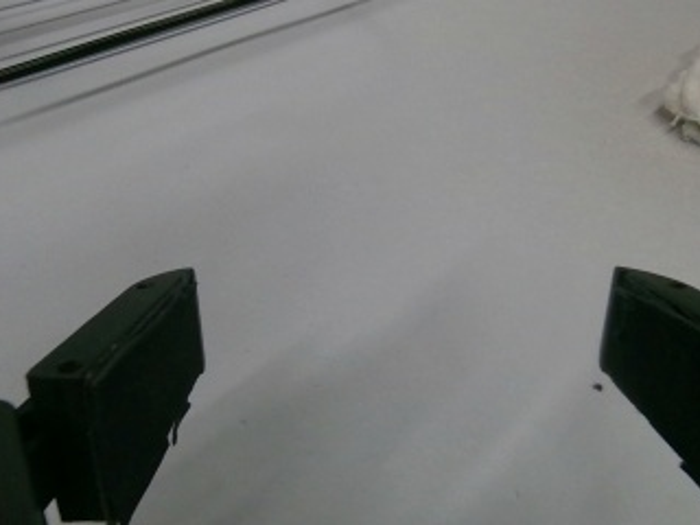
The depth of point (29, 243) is 0.148 metres.
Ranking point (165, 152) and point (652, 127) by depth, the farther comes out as point (652, 127).
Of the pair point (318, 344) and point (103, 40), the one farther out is point (103, 40).
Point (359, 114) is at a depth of 0.197 metres.
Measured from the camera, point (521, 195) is 0.180 metres away.
